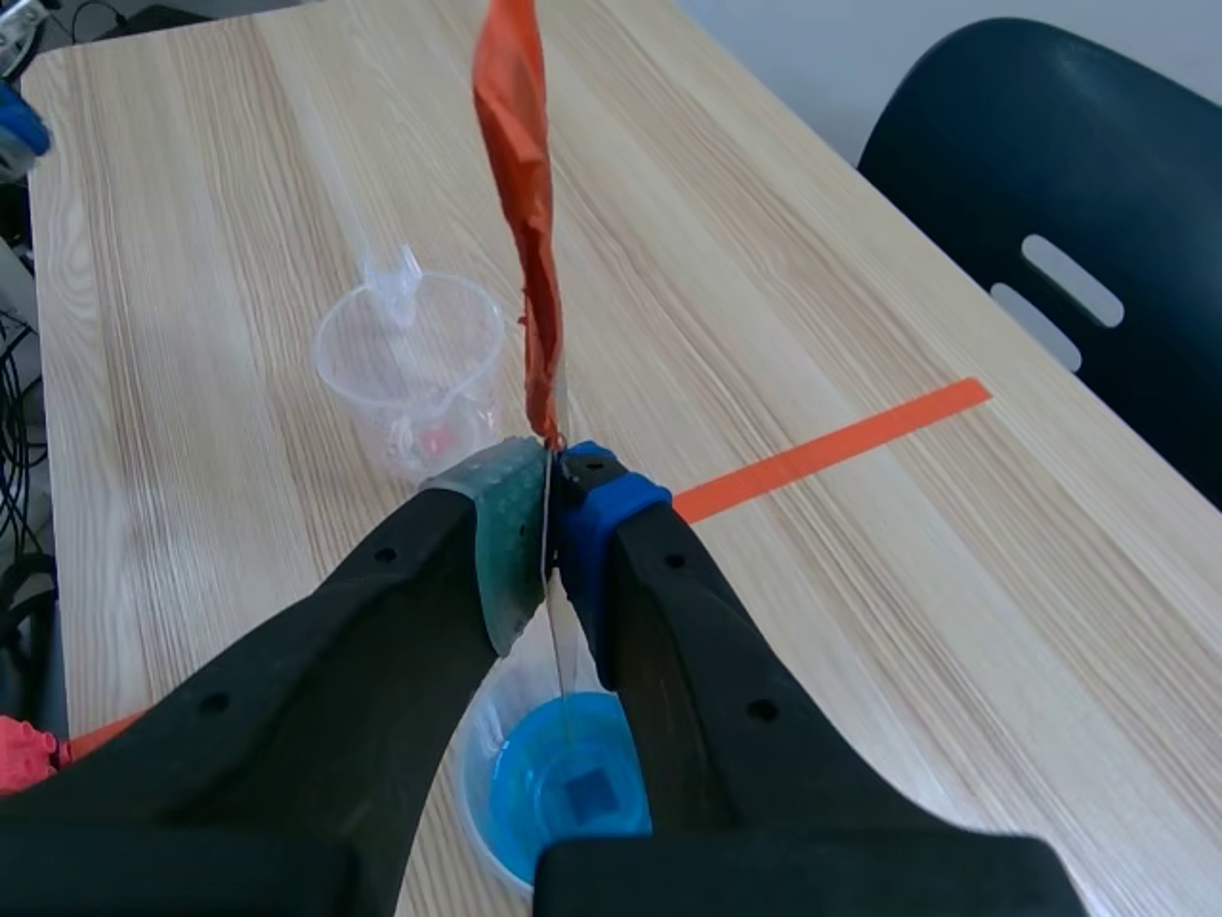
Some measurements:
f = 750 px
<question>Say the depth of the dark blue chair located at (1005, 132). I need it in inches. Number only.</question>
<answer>24.8</answer>
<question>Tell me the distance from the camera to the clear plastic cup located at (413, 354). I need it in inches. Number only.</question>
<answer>16.5</answer>
